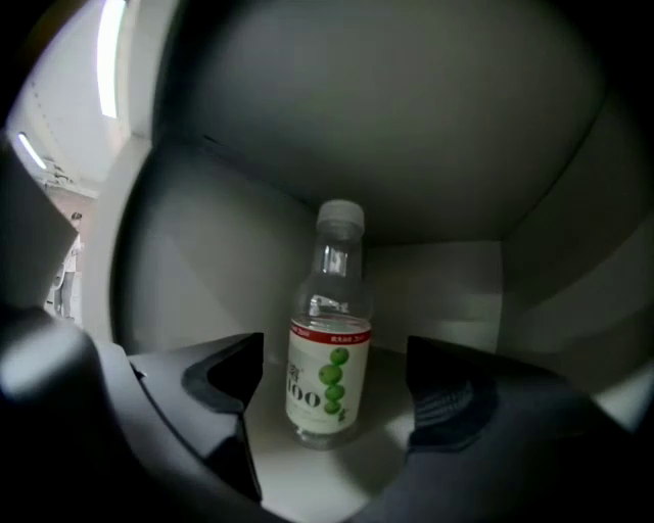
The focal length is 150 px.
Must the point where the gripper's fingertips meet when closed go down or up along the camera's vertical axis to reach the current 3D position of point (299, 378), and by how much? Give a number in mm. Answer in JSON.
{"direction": "down", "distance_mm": 29}

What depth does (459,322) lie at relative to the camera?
0.705 ft

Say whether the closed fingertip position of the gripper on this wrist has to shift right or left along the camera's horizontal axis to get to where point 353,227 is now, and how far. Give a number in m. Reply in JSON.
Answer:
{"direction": "right", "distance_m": 0.025}

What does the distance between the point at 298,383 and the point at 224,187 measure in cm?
17.2

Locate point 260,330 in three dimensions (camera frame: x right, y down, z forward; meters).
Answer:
(-0.073, 0.072, 0.144)

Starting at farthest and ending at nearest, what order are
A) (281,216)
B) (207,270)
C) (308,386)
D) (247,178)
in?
(281,216) → (247,178) → (207,270) → (308,386)

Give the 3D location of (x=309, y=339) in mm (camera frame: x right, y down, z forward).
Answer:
(-14, 52, 94)

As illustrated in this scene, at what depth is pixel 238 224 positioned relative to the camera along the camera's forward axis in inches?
5.12

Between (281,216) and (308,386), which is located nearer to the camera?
(308,386)

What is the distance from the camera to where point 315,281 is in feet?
0.376

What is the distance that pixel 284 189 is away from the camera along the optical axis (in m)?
0.162

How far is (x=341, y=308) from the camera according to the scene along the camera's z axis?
0.102 m

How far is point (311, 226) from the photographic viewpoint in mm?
211

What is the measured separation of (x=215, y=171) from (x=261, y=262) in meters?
0.097

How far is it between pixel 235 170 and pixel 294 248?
108 mm

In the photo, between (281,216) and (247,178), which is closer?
(247,178)

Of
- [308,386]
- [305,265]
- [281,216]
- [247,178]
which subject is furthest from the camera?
[305,265]

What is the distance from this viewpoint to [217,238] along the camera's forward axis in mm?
115

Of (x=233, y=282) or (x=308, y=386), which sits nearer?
(x=308, y=386)

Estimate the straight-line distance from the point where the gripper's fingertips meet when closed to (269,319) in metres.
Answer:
0.075

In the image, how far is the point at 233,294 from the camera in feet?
0.413

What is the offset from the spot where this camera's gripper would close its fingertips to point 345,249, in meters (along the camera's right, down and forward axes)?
(0.019, -0.062, 0.013)

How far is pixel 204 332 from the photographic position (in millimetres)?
102

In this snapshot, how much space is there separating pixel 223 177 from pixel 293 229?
0.315 feet

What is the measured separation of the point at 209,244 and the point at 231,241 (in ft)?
0.064

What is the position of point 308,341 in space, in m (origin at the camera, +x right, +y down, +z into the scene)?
(-0.015, 0.053, 0.094)

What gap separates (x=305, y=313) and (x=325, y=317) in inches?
0.60
